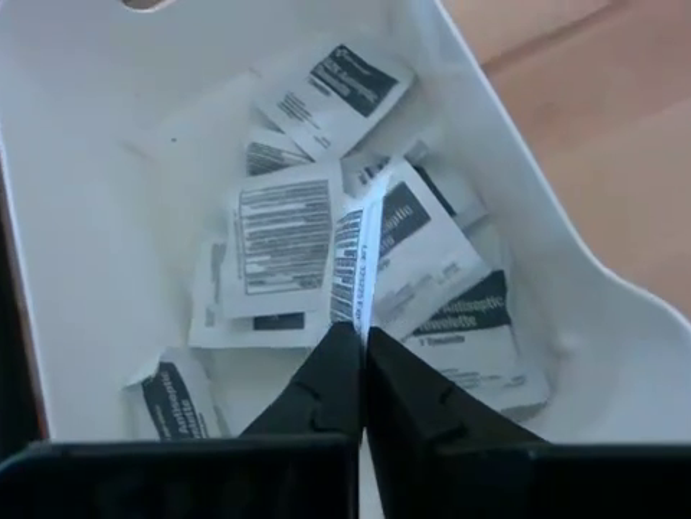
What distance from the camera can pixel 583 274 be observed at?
0.120 meters

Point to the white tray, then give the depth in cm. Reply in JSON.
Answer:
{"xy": [74, 173], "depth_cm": 15.5}

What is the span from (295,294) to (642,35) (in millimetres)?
165

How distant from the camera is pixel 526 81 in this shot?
0.188m

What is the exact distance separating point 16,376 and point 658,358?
23.7 centimetres

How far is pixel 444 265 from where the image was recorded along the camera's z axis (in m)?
0.158

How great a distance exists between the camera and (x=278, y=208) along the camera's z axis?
0.180 m

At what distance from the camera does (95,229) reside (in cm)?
15.3

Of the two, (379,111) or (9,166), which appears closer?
(9,166)

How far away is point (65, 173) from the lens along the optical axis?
0.495 feet

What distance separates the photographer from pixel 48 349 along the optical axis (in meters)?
0.115

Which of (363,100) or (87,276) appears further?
(363,100)

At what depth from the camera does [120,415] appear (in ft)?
0.417

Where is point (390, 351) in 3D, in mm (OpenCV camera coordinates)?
(9, 18, 91)

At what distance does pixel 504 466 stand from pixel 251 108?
0.624ft

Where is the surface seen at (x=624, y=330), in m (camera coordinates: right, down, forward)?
(0.065, 0.017, 0.111)

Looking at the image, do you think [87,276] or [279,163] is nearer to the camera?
[87,276]
